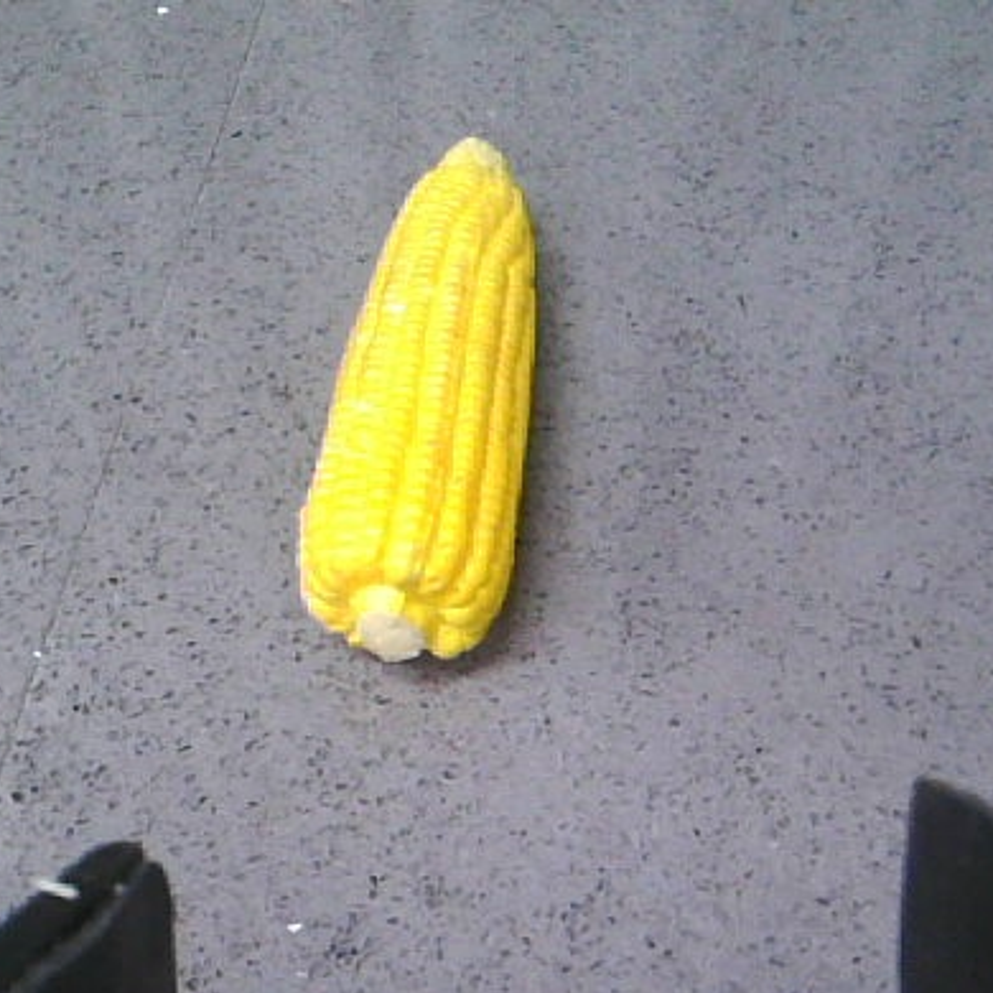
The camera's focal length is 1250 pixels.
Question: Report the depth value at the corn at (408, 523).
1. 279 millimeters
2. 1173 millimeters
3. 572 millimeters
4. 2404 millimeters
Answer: 1.

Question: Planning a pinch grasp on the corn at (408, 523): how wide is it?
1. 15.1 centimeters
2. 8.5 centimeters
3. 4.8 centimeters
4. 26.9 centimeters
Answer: 3.

